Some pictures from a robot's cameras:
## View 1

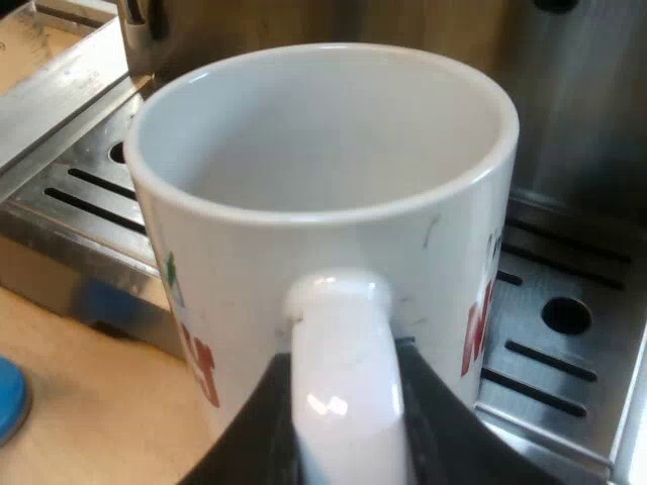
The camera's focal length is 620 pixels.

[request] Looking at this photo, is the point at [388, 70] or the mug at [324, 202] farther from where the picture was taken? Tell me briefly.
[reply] Probably the mug at [324, 202].
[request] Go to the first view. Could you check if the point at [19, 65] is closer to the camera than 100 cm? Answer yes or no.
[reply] yes
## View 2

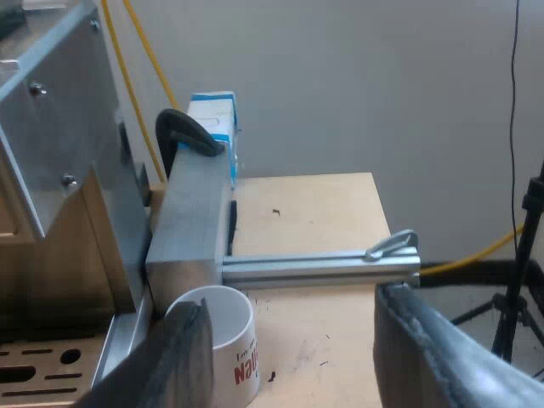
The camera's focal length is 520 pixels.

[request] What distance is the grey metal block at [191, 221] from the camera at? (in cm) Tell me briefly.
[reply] Looks like 62.0 cm.
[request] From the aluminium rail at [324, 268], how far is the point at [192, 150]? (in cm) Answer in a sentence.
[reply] The distance is about 28.3 cm.
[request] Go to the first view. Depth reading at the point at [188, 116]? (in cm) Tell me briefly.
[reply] Somewhere near 15.1 cm.
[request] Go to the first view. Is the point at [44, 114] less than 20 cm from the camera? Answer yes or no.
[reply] no
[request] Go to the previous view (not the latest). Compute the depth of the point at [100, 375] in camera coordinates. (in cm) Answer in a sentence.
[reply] It's about 29.4 cm away.
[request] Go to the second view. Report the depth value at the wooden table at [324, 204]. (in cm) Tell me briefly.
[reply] 77.2 cm or so.
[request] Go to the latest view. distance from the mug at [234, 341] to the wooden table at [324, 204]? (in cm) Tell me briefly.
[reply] Looks like 36.6 cm.
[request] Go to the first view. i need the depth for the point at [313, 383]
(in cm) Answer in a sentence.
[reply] The point at [313, 383] sits about 8.9 cm away.
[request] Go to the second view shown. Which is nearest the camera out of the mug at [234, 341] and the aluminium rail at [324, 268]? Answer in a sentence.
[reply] The mug is nearer.
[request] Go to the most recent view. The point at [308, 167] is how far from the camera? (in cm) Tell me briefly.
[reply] 142.3 cm.
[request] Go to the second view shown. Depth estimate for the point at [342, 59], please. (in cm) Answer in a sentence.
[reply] It's 126.0 cm away.
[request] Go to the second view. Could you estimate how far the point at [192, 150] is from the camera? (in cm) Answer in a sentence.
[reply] I'd say 76.4 cm.
